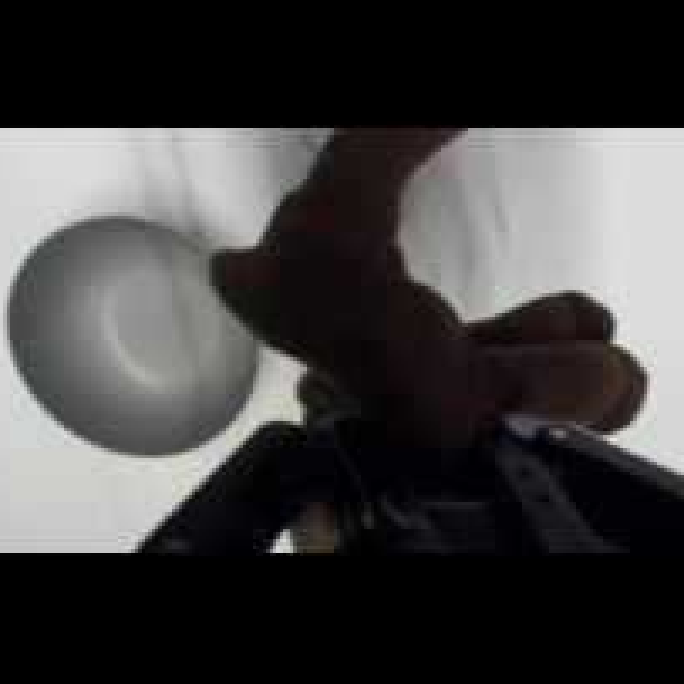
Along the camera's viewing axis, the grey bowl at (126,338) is 33.6 cm out.
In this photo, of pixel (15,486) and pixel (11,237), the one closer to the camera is pixel (11,237).
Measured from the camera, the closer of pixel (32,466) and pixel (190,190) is pixel (190,190).
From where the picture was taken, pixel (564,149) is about 30.4 cm away.
